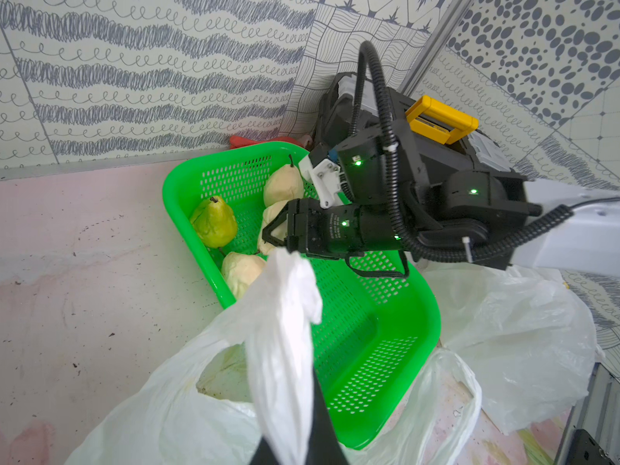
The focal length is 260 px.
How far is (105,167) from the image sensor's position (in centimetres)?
42.2

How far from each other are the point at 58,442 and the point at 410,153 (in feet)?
1.338

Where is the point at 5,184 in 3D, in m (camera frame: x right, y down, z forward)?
(-0.416, -0.062, 0.336)

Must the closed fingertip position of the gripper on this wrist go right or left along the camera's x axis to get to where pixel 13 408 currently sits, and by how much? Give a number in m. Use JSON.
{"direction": "left", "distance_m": 0.275}

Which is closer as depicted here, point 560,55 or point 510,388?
point 510,388

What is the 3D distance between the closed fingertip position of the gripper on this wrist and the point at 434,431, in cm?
39.9

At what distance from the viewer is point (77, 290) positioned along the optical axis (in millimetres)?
305

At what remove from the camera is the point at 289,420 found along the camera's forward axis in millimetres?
68

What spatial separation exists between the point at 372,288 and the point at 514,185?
0.836 ft

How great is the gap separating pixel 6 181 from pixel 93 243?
148mm

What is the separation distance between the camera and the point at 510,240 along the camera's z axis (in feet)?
0.692

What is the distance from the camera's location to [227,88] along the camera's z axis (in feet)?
1.504

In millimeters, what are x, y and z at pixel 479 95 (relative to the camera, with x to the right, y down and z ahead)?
(409, -312, 643)

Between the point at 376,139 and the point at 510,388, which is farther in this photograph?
the point at 510,388

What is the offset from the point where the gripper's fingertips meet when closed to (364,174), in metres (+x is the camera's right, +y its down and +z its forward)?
(0.054, -0.098, 0.146)

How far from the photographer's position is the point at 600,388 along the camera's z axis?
0.561 m

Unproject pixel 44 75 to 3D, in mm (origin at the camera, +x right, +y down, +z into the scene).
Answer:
(-335, -185, 309)

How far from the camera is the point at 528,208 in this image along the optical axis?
20.7 centimetres

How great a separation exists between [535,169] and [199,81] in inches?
28.04

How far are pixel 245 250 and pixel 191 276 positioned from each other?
8.7 cm

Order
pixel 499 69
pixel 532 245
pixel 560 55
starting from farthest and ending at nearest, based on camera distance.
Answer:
pixel 499 69
pixel 560 55
pixel 532 245

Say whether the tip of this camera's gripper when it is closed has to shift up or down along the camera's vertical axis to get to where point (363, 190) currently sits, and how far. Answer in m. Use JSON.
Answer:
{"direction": "up", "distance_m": 0.087}

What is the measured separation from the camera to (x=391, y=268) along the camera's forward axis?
417 mm

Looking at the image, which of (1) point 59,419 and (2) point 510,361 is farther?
(2) point 510,361

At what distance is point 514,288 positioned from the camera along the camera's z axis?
15.83 inches

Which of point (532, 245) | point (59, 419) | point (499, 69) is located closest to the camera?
point (532, 245)

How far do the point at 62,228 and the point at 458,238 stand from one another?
46.8 centimetres
